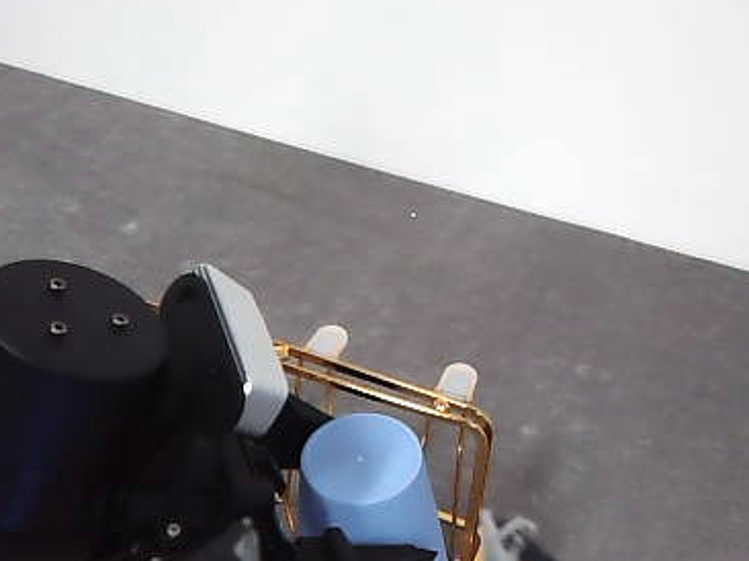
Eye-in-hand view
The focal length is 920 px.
Q: How much left-right adjustment before the fingers are lined up with the pale blue cup at (365,486) (mm)? Number only. Use signs: + is left.
A: 6
Q: By how much should the gripper move forward to bring its tips level with the pale blue cup at (365,486) (mm)? Number only.
A: 164
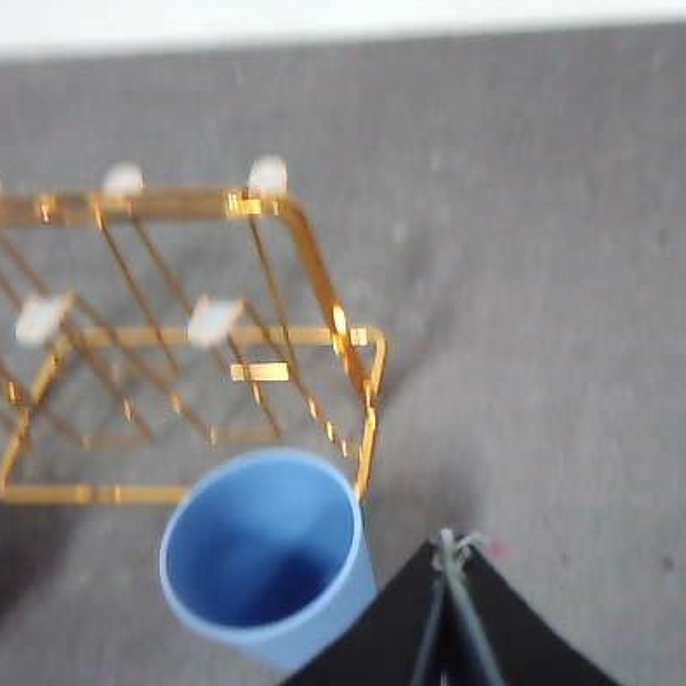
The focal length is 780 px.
Q: How much left-right adjustment before the fingers are lined up with the blue cup at (264,565) (mm)? Number only. Use signs: + is left.
A: 94
Q: By how much should the gripper move forward to bring its tips level with the blue cup at (264,565) (mm)? Number only.
A: 221
